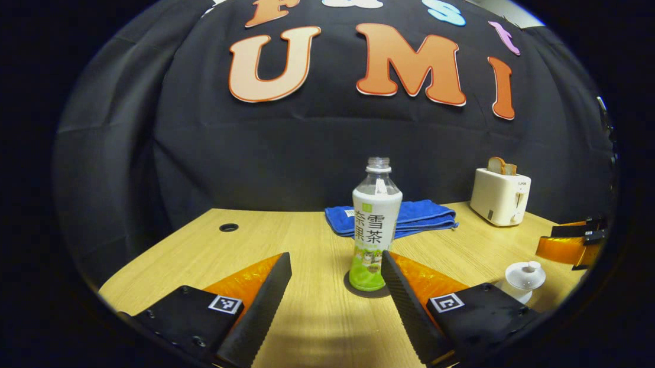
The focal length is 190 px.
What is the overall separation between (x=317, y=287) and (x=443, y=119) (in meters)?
0.620

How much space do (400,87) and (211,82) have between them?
612 mm

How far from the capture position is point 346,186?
58.3cm

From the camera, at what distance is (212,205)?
1.982 feet

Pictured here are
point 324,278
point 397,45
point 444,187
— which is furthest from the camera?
point 444,187

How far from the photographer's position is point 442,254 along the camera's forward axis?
11.11 inches

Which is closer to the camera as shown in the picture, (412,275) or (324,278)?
(412,275)

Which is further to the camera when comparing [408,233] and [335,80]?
[335,80]

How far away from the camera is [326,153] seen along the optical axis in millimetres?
550

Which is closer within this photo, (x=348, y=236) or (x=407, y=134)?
(x=348, y=236)

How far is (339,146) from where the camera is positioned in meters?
0.542

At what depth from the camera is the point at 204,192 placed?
0.584 m

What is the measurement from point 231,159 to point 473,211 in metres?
0.808

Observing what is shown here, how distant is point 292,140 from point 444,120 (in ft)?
1.610

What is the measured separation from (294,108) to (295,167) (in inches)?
7.93

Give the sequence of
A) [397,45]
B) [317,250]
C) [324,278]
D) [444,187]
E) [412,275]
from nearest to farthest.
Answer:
[412,275], [324,278], [317,250], [397,45], [444,187]

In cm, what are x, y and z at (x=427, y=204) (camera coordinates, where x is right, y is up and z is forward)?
(31.3, -7.5, 53.4)

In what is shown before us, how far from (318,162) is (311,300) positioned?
430 mm

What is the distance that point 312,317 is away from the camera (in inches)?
7.05

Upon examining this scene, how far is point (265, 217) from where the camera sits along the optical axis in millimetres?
535

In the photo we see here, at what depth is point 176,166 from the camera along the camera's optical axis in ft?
1.752

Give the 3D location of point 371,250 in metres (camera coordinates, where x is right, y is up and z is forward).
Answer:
(0.049, -0.086, 0.199)

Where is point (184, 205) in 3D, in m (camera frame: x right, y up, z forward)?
(-0.570, -0.102, 0.590)
